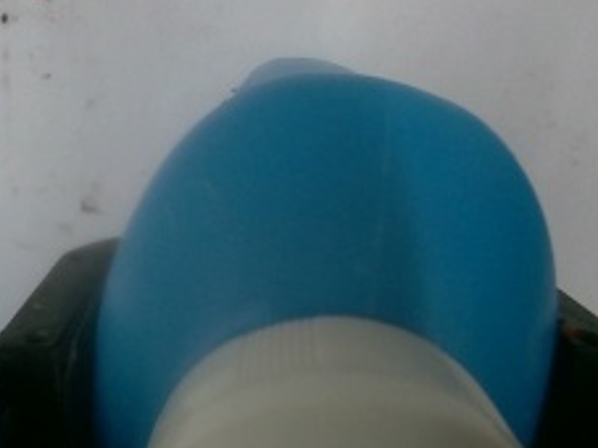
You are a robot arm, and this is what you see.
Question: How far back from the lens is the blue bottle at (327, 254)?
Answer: 7.7 cm.

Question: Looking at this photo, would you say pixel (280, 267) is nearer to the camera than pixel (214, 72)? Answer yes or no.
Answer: Yes.

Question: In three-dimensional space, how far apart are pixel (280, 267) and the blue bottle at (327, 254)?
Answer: 0.7 cm.

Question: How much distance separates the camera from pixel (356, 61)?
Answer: 21.7 cm.

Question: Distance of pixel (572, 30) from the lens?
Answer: 22.1 cm.

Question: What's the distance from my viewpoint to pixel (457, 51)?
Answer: 21.9 cm.

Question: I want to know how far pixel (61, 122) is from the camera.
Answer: 21.2 cm.

